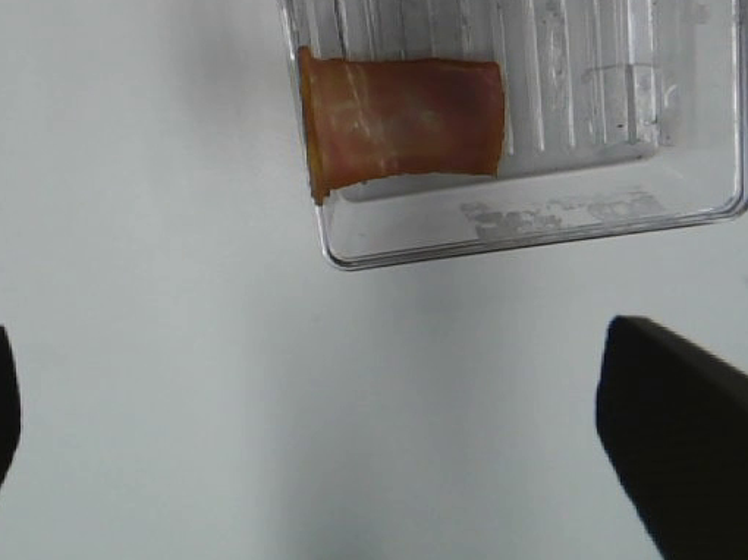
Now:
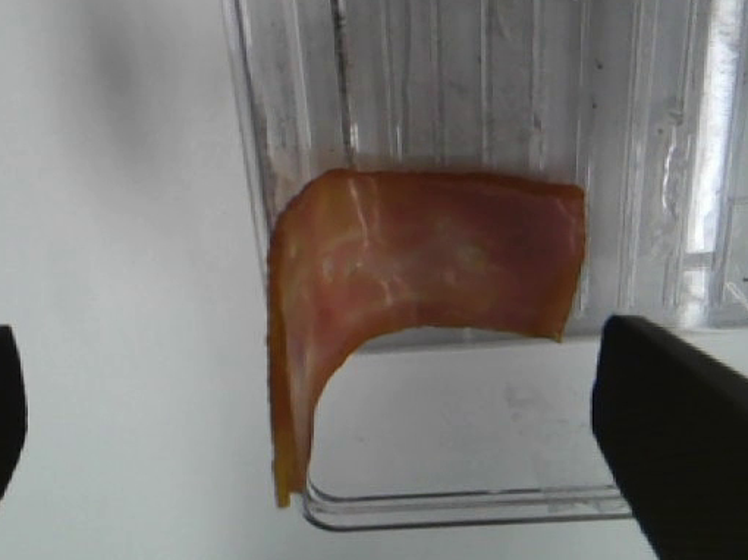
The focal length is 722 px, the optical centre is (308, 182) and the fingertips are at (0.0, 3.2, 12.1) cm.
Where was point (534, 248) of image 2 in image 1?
[470, 106]
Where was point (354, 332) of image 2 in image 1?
[355, 170]
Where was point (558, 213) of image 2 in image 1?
[482, 80]
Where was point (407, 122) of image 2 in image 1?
[380, 27]
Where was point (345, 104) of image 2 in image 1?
[339, 17]
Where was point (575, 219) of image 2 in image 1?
[494, 83]
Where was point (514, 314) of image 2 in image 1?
[461, 157]
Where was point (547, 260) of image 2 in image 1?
[479, 115]
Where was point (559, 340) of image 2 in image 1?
[495, 175]
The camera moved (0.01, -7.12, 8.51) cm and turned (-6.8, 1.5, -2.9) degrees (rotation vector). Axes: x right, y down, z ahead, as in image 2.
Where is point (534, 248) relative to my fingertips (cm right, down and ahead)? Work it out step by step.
In image 1: (470, 106)
Lens distortion: small
Corrected for the turn = (470, 106) rotated by (6.8, -1.5, 2.9) degrees = (459, 27)
Disparity in y = 27 - 248 = -221 px
Pixels from centre = 27 - 182 = -155 px
Depth = (focal length * move down - pixels from centre * move ahead) / disparity = (722 * (-7.12) - (-155) * 8.51) / (-221) = (-5140.64 - (-1319.05)) / (-221) = -3821.59 / (-221) = 17.3 cm
Right of the camera = (x - centre x) * depth / focal length = (534 - 308) * 17.3 / 722 = 5.4 cm
Down from the camera = (y - centre y) * depth / focal length = (248 - 182) * 17.3 / 722 = 1.6 cm
From the fingertips = (right, down, depth) - fingertips = (5.4, 1.6, 17.3) - (0.0, 3.2, 12.1) = (5.4, -1.6, 5.2) cm
Between the fingers? no
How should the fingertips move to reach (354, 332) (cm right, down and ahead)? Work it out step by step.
In image 1: (355, 170)
Lens distortion: small
Corrected for the turn = (355, 170) rotated by (6.8, -1.5, 2.9) degrees = (339, 86)
Disparity in y = 86 - 332 = -246 px
Pixels from centre = 86 - 182 = -96 px
Depth = (focal length * move down - pixels from centre * move ahead) / disparity = (722 * (-7.12) - (-96) * 8.51) / (-246) = (-5140.64 - (-816.96)) / (-246) = -4323.68 / (-246) = 17.6 cm
Right of the camera = (x - centre x) * depth / focal length = (354 - 308) * 17.6 / 722 = 1.1 cm
Down from the camera = (y - centre y) * depth / focal length = (332 - 182) * 17.6 / 722 = 3.7 cm
From the fingertips = (right, down, depth) - fingertips = (1.1, 3.7, 17.6) - (0.0, 3.2, 12.1) = (1.1, 0.5, 5.5) cm
Between the fingers? no
